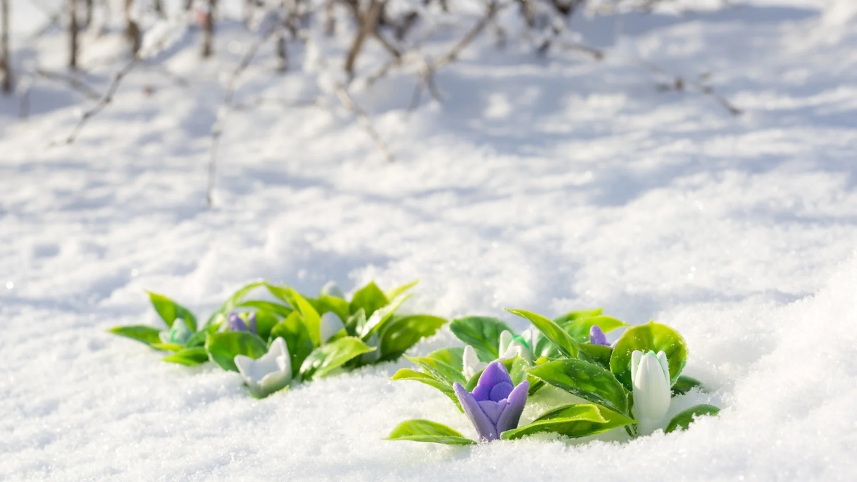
how far the purple flower petal at pixel (476, 413) from the clump of leaves and flowers at pixel (287, 333)
=> about 8 inches
How long is it, the clump of leaves and flowers at pixel (287, 333)?
=> about 9 inches
From the camera, how far is the purple crocus flower at pixel (493, 401)?
=> about 21 inches
From the camera, how far is the clump of leaves and flowers at pixel (287, 333)?
=> about 27 inches
Can the hand, opened 2 inches, get around the purple crocus flower at pixel (493, 401)?
=> yes
